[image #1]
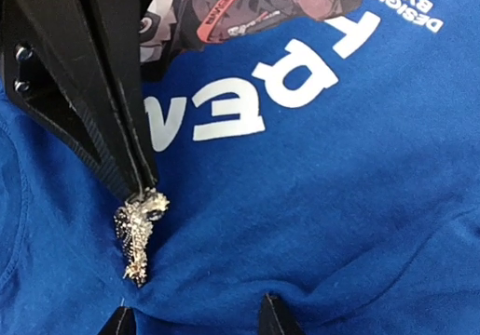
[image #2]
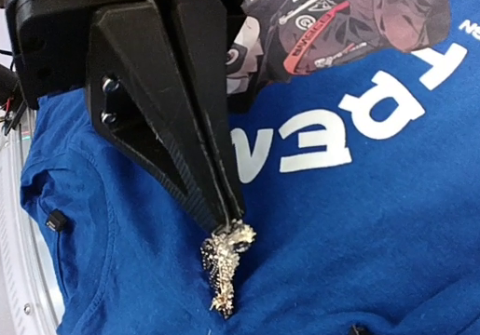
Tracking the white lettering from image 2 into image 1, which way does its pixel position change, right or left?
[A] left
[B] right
A
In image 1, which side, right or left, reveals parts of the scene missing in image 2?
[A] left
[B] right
B
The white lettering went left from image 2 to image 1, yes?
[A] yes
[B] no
A
